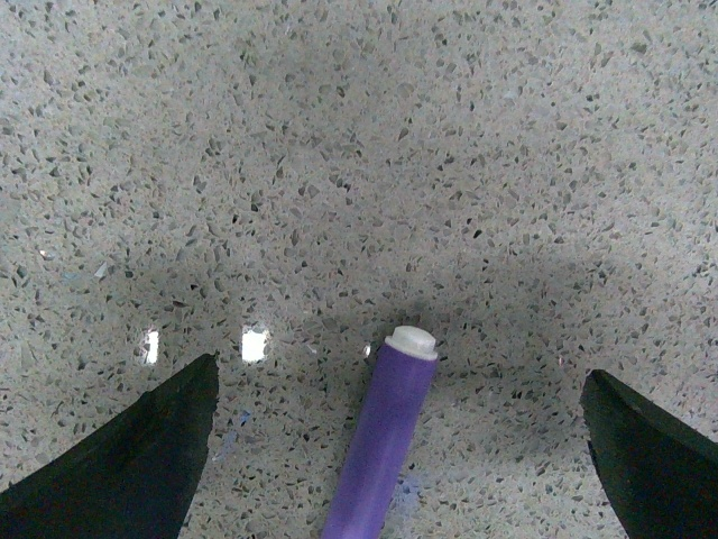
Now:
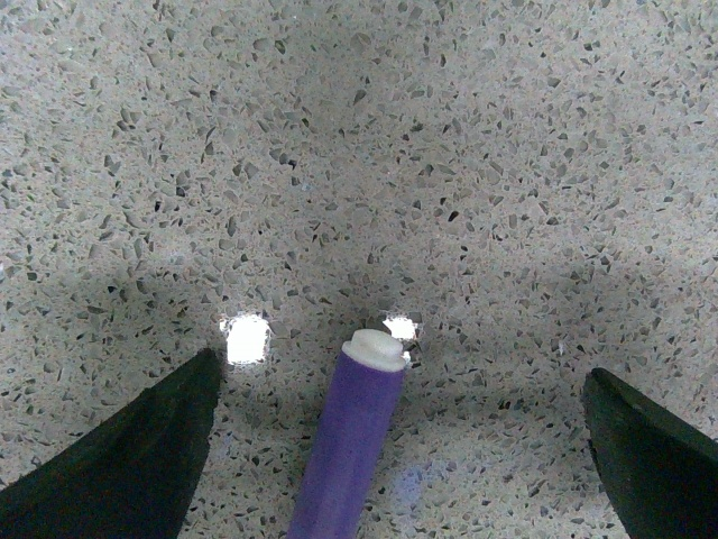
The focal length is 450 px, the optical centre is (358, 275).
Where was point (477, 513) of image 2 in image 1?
[492, 489]
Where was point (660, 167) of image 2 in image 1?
[648, 198]
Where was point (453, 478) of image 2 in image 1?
[472, 457]
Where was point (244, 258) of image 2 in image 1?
[304, 264]
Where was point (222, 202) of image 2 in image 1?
[288, 217]
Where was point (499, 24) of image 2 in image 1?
[518, 78]
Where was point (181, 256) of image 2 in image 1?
[252, 261]
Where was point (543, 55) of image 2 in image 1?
[553, 104]
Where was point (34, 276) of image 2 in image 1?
[130, 274]
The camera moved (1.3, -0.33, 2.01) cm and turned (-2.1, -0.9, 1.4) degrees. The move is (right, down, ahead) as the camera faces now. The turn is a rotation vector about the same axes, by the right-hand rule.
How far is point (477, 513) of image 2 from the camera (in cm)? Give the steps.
Same point in image 1: (492, 489)
Lens distortion: small
Corrected for the turn = (492, 489) rotated by (2.1, 0.9, -1.4) degrees = (502, 467)
Shift in y = 467 - 513 = -46 px
Pixels from centre = 467 - 275 = 192 px
Depth = (focal length × move down - pixels from centre × move ahead) / shift = (450 × (-0.33) - 192 × 2.01) / (-46) = (-148.5 - 385.92) / (-46) = -534.42 / (-46) = 11.6 cm
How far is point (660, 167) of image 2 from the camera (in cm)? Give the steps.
Same point in image 1: (648, 198)
Lens distortion: small
Corrected for the turn = (648, 198) rotated by (2.1, 0.9, -1.4) degrees = (658, 173)
Shift in y = 173 - 167 = 6 px, too small to triangulate
Estimated depth ≈ 11.3 cm
